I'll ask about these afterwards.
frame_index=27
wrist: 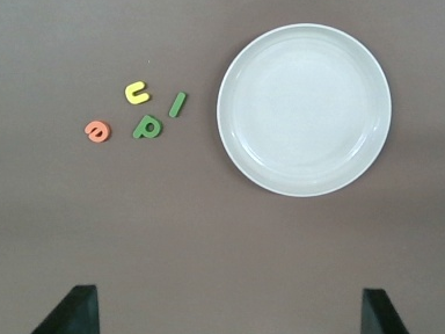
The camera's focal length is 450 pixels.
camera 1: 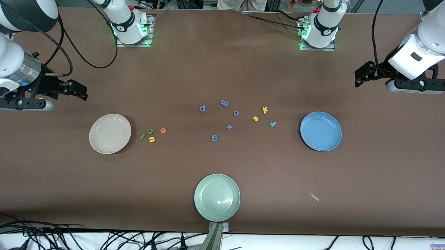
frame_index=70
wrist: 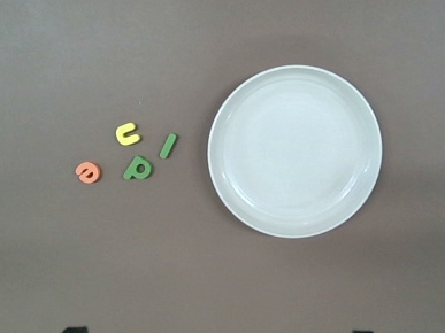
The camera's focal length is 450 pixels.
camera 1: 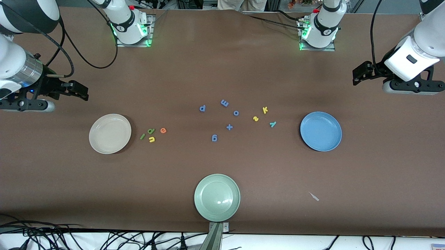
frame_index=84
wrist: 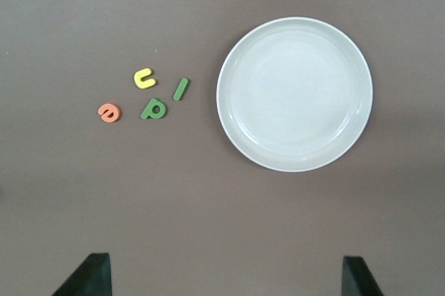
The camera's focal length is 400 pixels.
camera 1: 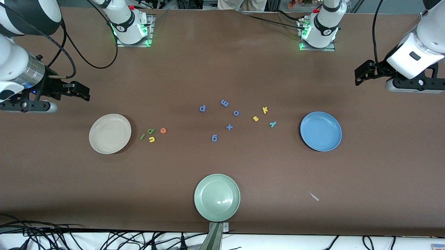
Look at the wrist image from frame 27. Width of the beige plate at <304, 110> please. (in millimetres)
Approximately 199mm
